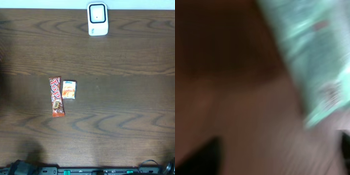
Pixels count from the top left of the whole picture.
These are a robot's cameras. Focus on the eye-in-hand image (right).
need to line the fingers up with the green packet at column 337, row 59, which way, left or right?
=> right
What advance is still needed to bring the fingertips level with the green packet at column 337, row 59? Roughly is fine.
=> 0.07 meters
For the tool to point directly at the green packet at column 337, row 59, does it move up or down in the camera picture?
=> up
